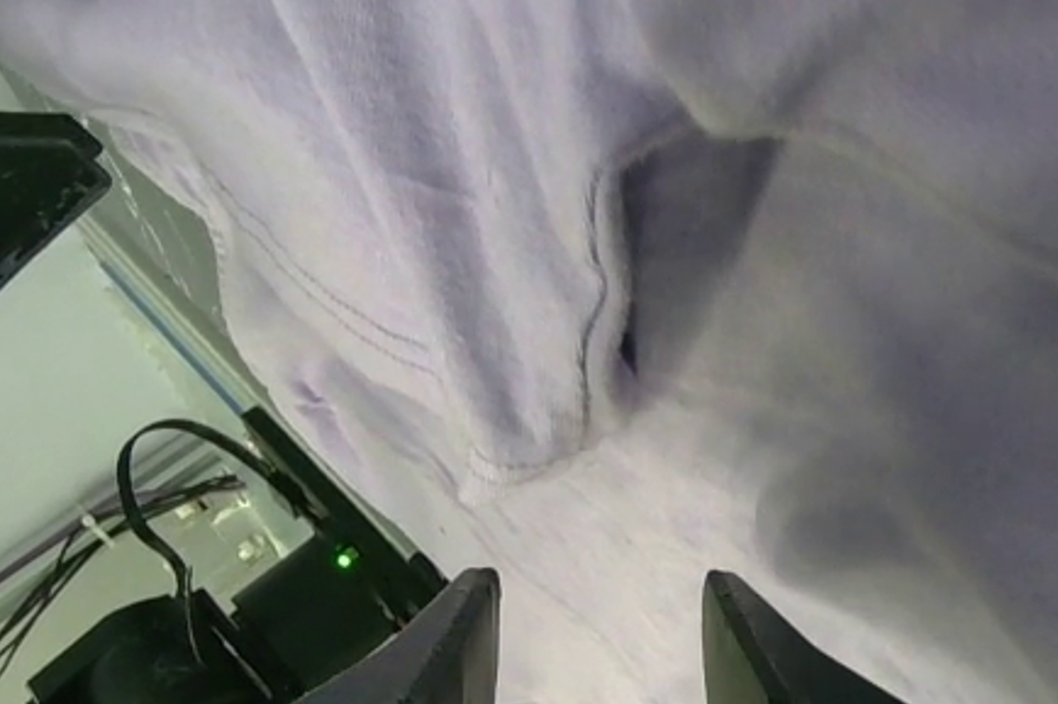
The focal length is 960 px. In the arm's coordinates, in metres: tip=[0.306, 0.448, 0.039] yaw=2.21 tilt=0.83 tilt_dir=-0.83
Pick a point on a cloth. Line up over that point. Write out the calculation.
Cloth: pixel (954, 181)
Where the gripper would land: (712, 490)
Error right in the image ≈ 0.024 m
Error up in the image ≈ 0.077 m
Image right, in the arm's axes = (cos(yaw), sin(yaw)) = (cos(2.21), sin(2.21)) = (-0.597, 0.803)
Image up, in the arm's axes = (-sin(yaw), cos(yaw)) = (-0.803, -0.597)
Move = error right × image right + error up × image up = 0.024 × (-0.597, 0.803) + 0.077 × (-0.803, -0.597) = (-0.076, -0.027) m
Target = tip + move = (0.306, 0.448) + (-0.076, -0.027) = (0.230, 0.421) m
Distance to move = √((-0.076)² + (-0.027)²) = 0.081 m
Lined up already (within 0.02 m)? 0.081 ≥ 0.02, so no
